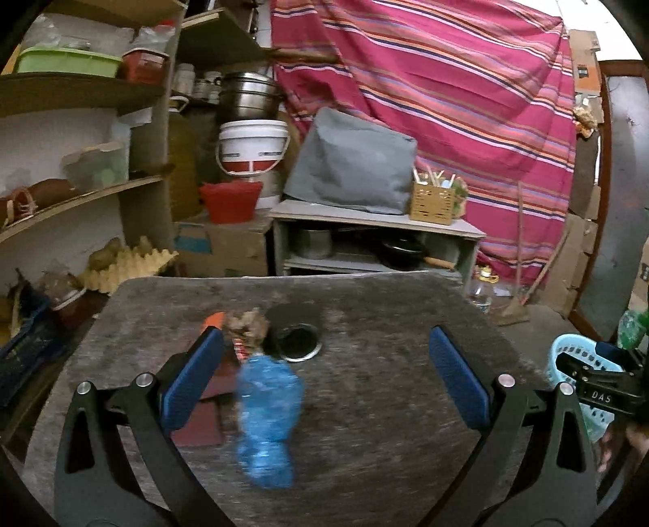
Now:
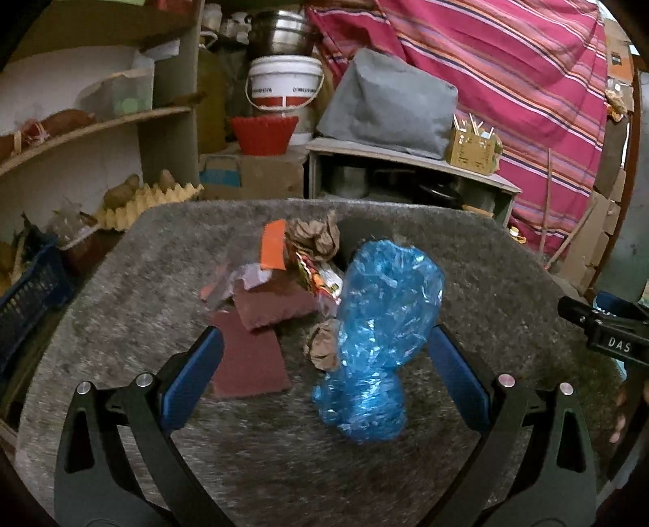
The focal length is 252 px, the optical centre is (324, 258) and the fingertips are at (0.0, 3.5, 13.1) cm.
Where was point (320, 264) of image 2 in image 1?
[253, 348]
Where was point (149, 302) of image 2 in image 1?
[126, 371]
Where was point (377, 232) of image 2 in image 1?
[313, 311]
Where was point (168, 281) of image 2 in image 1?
[140, 354]
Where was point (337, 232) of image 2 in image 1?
[265, 322]
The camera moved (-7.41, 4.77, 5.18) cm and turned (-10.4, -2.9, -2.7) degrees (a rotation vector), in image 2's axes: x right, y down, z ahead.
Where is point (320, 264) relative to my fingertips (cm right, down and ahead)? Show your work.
Match in image 1: (253, 348)
Lens distortion: too large to triangulate
Estimated depth ≈ 25.2 cm
Right of the camera = (x - centre x) · depth / focal length = (320 - 324) · 25.2 / 252 = -0.4 cm
Down from the camera = (y - centre y) · depth / focal length = (264 - 258) · 25.2 / 252 = 0.6 cm
Offset = (right, down, depth) - fingertips = (-0.4, 0.6, 25.2) - (0.0, 3.5, 13.1) = (-0.4, -2.9, 12.1) cm
If I closed now, would that point be between the fingertips? no
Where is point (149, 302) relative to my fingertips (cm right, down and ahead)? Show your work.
Match in image 1: (126, 371)
Lens distortion: too large to triangulate
Estimated depth ≈ 21.7 cm
Right of the camera ≈ -18.7 cm
Down from the camera ≈ 4.7 cm
Offset = (right, down, depth) - fingertips = (-18.7, 4.7, 21.7) - (0.0, 3.5, 13.1) = (-18.7, 1.2, 8.6) cm
If I closed now, would that point be between the fingertips? no
